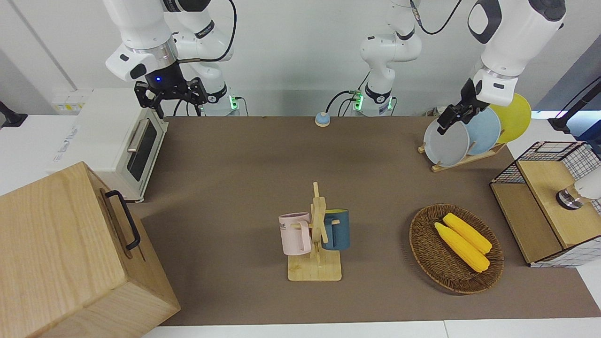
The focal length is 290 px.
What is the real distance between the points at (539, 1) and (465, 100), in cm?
22.8
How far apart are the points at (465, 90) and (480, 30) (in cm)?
13.5
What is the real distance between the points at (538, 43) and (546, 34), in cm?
1.7
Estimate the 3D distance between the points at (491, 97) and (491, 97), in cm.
0.1
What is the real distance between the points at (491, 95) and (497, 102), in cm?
2.1
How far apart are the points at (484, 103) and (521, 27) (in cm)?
18.2
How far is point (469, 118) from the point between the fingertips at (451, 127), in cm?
5.0
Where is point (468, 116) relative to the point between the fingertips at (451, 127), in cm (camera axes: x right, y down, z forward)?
4.0, -2.8, -1.0
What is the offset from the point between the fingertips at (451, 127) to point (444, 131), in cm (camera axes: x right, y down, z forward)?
-3.8, 1.6, -3.3
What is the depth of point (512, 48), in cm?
55.6
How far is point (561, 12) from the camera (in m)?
0.51
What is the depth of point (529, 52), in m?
0.55
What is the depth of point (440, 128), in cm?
77.2
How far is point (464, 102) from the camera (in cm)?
69.8
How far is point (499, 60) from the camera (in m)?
0.59
